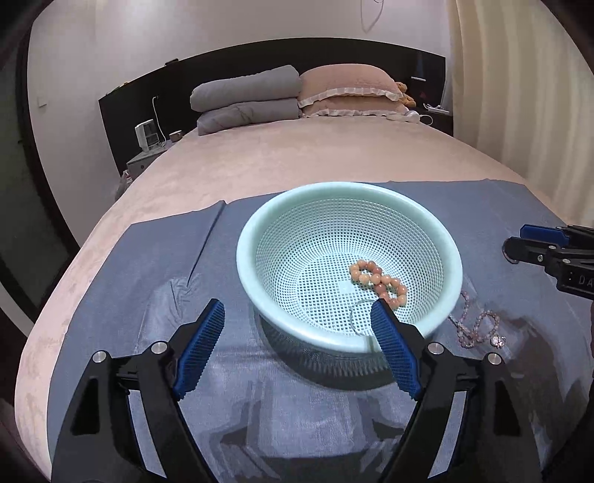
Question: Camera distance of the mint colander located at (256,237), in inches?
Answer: It's about 8.5 inches away.

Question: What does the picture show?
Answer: A robot gripper with blue pads is in front of a pale green plastic basket holding a beaded bracelet, set on a grey sheet on a bed.

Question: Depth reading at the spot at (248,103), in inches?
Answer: Close to 41.9 inches.

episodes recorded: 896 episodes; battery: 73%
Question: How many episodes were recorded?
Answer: 896 episodes

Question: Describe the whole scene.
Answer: A bed with a pinkish cover has a grey sheet spread over it, and on that sits a pale green basket with a beaded bracelet inside and another piece of jewelry beside it. Grey and pink bedding is stacked by the dark headboard, with a pale curtain on the right. Black gripper fingers with blue pads reach in from the bottom, and part of another similar gripper shows at the right edge.

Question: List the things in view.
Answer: A bed, pillows, a headboard, a curtain, a grey sheet, a pale green basket, beaded jewelry and black grippers with blue pads.

